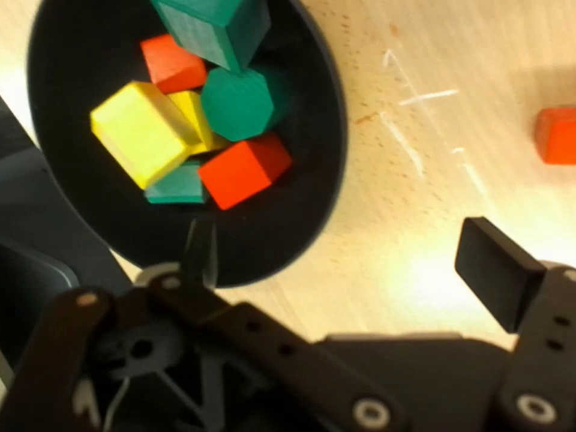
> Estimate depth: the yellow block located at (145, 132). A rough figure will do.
It's roughly 8 in from the lens.
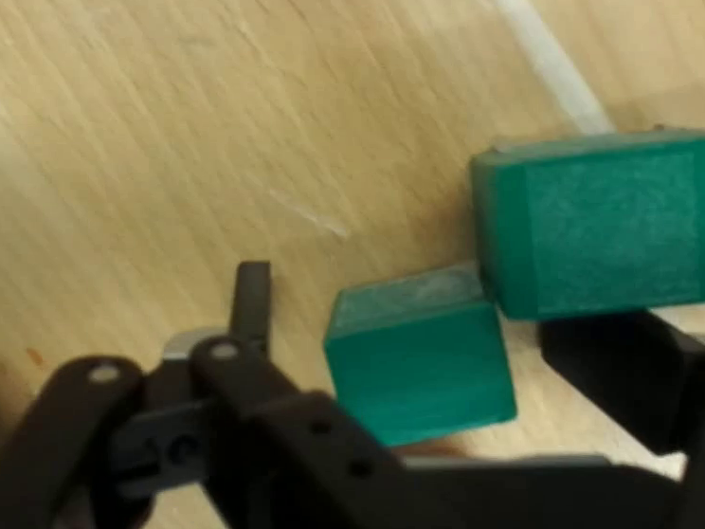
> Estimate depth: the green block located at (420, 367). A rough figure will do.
It's roughly 5 in from the lens.
